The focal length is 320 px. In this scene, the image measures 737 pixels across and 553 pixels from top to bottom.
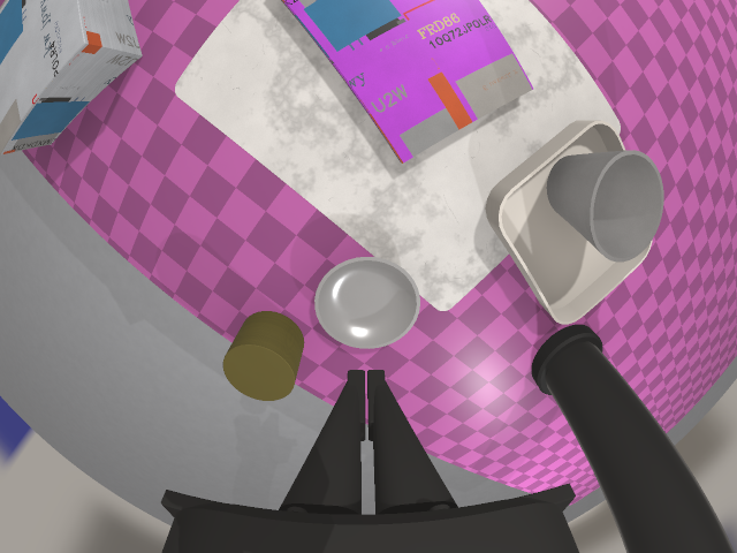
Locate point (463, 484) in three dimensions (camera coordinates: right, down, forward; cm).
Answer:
(65.6, 143.5, 181.3)

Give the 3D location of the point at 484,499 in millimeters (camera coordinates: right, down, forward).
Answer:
(904, 1741, 1957)

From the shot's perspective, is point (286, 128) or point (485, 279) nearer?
point (286, 128)

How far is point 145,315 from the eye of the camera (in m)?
1.214

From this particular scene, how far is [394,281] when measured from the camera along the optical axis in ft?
0.863

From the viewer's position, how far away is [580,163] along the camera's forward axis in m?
0.182

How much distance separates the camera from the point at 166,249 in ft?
0.829

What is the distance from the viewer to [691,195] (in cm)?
22.9

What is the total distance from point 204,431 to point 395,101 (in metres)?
1.962

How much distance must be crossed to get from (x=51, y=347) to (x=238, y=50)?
240.3 cm

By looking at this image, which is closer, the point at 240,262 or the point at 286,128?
the point at 286,128

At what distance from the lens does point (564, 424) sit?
1.213 feet

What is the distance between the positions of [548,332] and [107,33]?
1.594 feet

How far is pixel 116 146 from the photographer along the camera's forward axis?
0.688 ft

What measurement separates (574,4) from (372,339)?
0.358m

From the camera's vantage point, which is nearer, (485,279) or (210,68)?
(210,68)

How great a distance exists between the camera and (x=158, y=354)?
4.292 feet
